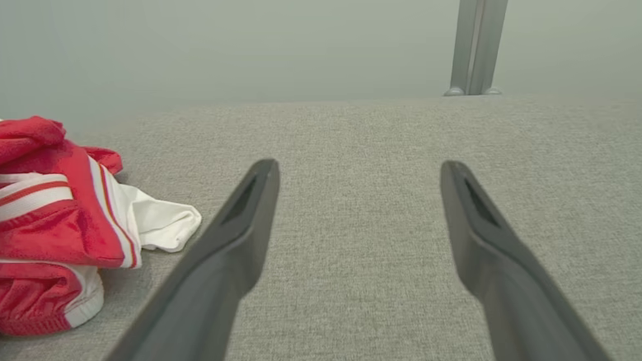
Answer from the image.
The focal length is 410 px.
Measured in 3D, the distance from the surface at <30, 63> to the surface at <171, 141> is 0.54 metres.
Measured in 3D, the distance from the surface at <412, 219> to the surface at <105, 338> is 0.19 metres.
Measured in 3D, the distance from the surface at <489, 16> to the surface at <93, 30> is 0.68 metres.
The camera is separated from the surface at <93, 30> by 0.69 metres.
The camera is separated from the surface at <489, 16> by 0.64 metres.
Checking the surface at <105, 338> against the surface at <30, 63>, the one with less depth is the surface at <105, 338>.
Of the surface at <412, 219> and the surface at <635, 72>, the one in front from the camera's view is the surface at <412, 219>.
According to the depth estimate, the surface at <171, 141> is 0.38 metres from the camera.
